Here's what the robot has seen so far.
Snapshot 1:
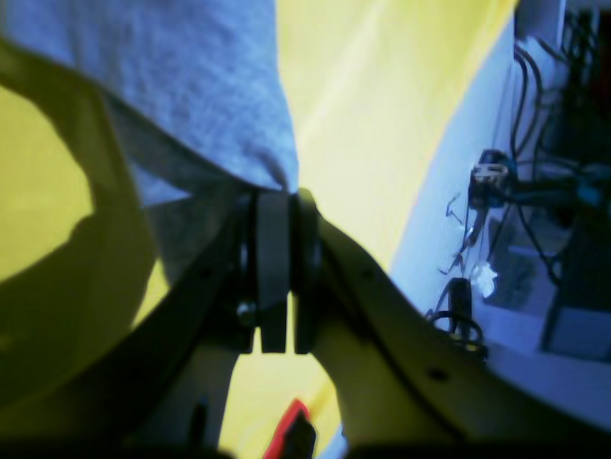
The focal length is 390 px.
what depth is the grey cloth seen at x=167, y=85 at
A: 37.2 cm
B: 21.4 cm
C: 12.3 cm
C

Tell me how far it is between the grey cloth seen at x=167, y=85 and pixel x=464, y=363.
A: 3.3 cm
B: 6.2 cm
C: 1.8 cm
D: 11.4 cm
D

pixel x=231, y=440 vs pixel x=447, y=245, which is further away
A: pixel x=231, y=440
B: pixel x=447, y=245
B

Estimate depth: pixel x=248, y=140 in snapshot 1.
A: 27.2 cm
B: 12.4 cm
B

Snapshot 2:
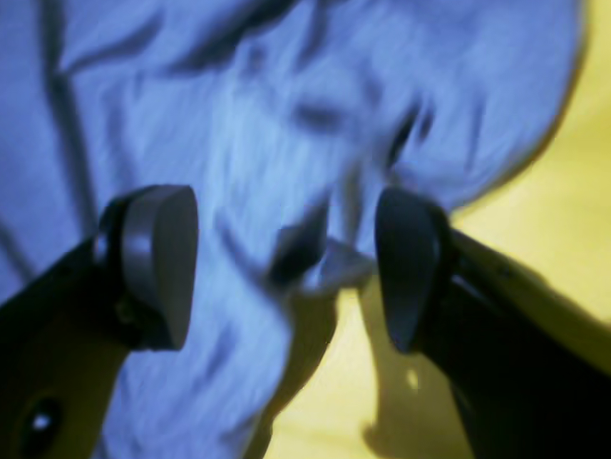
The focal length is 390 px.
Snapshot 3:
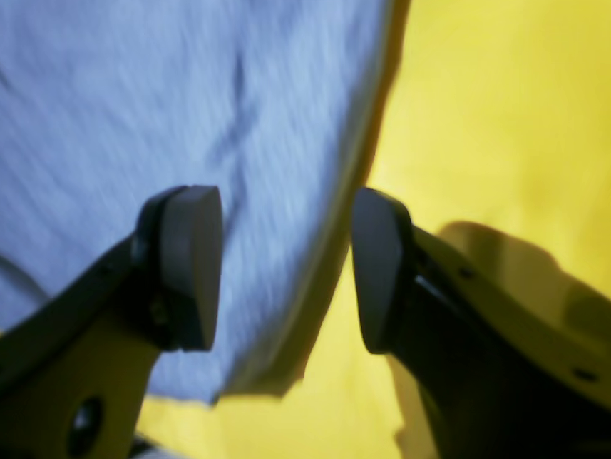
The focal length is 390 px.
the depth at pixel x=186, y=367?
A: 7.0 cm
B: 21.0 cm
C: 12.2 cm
B

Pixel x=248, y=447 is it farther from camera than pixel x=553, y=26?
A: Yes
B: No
A

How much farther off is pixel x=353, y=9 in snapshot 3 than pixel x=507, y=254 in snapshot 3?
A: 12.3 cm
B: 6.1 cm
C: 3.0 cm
C

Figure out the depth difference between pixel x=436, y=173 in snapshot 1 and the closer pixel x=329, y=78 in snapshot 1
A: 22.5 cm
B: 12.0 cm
A

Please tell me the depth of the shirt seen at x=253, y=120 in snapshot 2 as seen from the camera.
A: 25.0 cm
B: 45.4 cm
A

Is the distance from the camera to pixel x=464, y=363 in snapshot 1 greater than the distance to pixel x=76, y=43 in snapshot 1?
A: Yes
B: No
B

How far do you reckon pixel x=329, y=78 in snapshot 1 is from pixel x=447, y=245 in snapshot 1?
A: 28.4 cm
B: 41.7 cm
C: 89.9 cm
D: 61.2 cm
B

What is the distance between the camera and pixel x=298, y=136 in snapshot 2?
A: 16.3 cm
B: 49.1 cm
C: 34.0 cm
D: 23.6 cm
D

